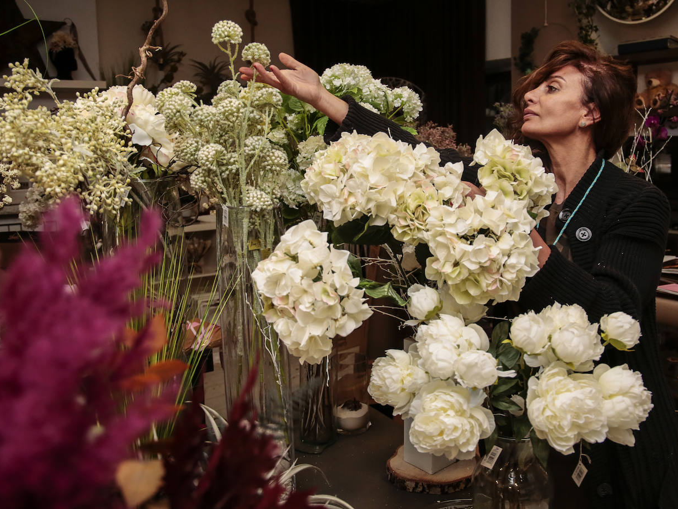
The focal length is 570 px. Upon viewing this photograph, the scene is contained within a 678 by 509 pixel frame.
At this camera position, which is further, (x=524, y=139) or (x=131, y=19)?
(x=131, y=19)

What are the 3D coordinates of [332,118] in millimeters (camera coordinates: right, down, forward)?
(-12, -260, 1086)

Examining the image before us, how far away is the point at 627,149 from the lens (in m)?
3.39

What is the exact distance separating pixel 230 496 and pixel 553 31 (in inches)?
202

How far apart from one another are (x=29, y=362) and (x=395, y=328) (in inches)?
65.9

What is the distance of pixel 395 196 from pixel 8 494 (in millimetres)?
511

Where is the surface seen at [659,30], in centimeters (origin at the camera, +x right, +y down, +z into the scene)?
(229, -160, 403)

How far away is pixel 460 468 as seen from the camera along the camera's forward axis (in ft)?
3.40

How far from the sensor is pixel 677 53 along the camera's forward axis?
3.51m

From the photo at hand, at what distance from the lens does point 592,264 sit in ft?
4.12

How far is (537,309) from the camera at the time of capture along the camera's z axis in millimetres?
971

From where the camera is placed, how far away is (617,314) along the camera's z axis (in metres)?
0.63

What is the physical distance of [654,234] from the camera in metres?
1.18

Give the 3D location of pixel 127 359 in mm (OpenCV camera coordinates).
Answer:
(-95, 48, 257)

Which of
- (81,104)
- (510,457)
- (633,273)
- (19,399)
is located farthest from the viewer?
(633,273)

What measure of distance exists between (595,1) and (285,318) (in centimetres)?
456

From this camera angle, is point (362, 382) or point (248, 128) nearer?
point (248, 128)

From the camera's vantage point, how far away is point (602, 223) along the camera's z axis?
4.16 feet

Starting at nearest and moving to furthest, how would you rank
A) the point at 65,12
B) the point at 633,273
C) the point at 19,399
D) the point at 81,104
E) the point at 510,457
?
1. the point at 19,399
2. the point at 510,457
3. the point at 81,104
4. the point at 633,273
5. the point at 65,12

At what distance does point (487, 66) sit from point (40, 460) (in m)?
5.83

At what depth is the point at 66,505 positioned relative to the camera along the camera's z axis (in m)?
0.23

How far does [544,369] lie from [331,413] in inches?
23.6

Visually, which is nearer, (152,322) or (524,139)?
(152,322)
